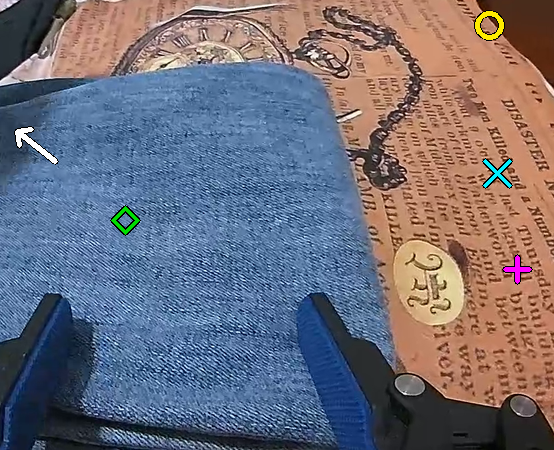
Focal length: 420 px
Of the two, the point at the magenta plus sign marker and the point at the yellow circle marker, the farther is the point at the yellow circle marker.
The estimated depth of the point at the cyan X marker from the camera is 21.0 cm.
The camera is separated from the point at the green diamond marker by 13.9 cm.
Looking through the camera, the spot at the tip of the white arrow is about 16.4 cm away.
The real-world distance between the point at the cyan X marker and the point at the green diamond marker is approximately 19.3 cm.
